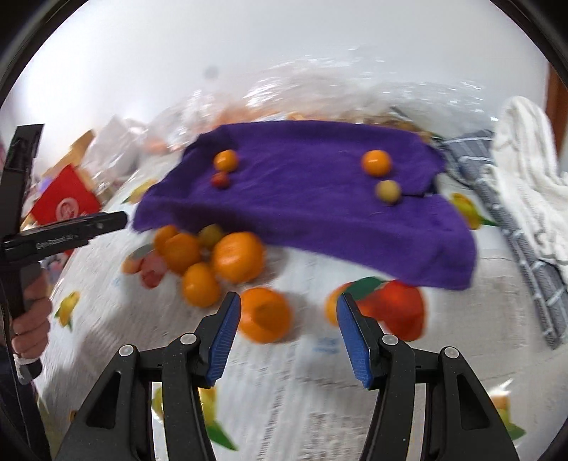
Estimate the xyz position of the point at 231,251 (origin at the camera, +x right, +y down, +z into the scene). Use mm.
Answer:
(-43, 8, 163)

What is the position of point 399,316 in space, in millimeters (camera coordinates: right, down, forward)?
(84, 57, 144)

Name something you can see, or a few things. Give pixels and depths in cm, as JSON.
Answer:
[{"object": "purple cloth", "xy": [302, 198], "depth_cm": 23.2}]

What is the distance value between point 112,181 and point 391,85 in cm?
65.1

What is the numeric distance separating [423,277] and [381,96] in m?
0.273

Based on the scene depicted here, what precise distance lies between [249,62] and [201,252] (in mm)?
408

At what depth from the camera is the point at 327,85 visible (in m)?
0.301

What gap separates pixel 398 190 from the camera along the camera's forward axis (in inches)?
7.79

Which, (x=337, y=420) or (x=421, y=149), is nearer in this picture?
(x=337, y=420)

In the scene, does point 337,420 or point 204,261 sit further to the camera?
point 204,261

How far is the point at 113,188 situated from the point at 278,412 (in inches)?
23.42

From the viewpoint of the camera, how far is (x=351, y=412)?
10.7 cm

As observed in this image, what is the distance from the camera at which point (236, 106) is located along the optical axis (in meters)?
0.352

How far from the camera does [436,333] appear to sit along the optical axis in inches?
5.05

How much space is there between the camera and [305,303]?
0.164m

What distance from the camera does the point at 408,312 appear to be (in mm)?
144

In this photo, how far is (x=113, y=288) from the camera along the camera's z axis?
0.643 feet

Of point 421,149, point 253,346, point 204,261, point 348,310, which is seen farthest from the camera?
point 421,149
